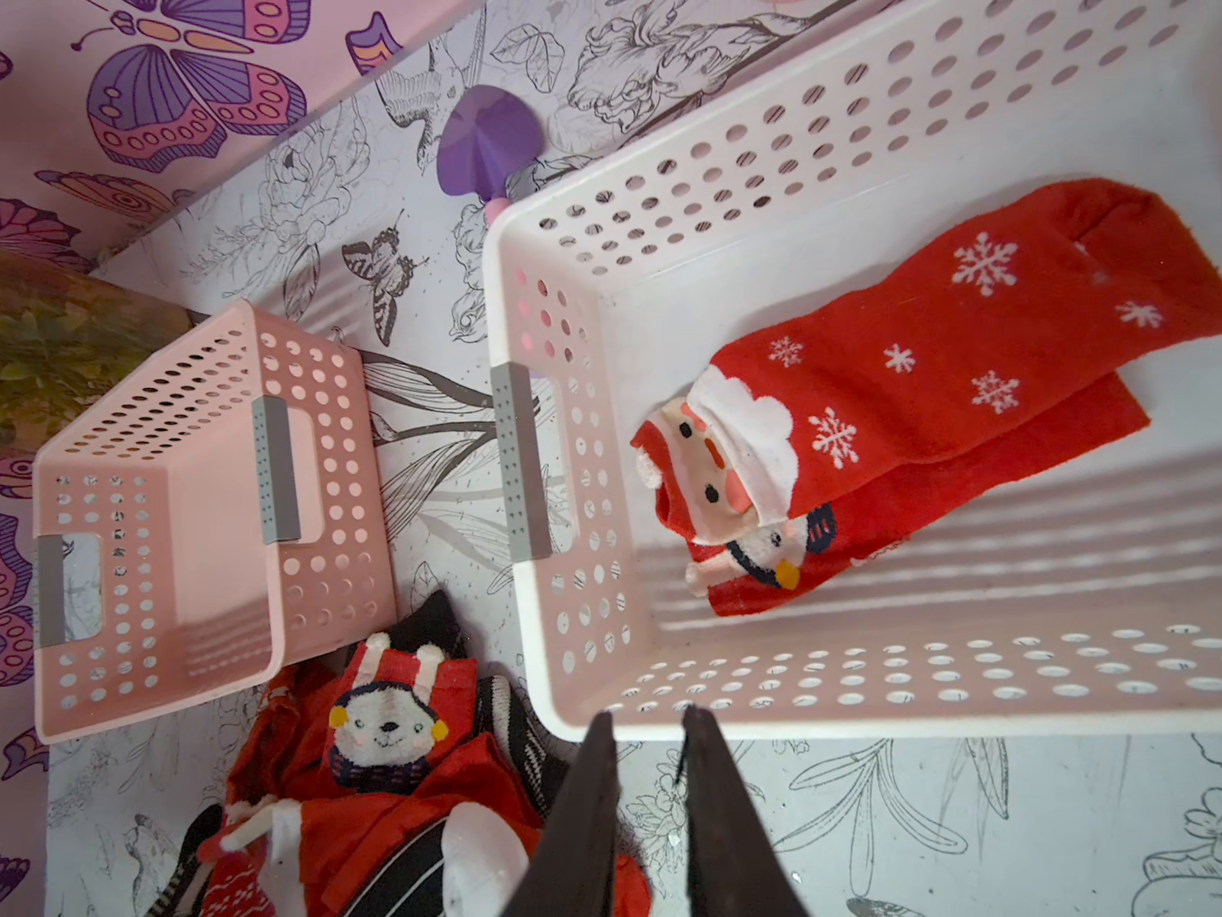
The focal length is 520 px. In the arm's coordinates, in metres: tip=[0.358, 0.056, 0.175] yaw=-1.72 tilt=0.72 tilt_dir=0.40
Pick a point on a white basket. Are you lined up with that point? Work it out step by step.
White basket: at (801, 127)
Where the gripper would land, going straight down: (796, 611)
Offset right in the picture ~ 0.017 m
Offset up in the picture ~ 0.184 m
Picture right, in the arm's axes = (cos(yaw), sin(yaw)) = (cos(-1.72), sin(-1.72)) = (-0.149, -0.989)
Picture up, in the arm's axes = (-sin(yaw), cos(yaw)) = (0.989, -0.149)
Move = offset right * picture right + offset up * picture up = 0.017 * (-0.149, -0.989) + 0.184 * (0.989, -0.149) = (0.179, -0.044) m
Target = tip + move = (0.358, 0.056) + (0.179, -0.044) = (0.537, 0.012) m
Distance to move = sqrt(0.179**2 + (-0.044)**2) = 0.184 m
Lined up (within 0.02 m)? 0.184 >= 0.02, so no
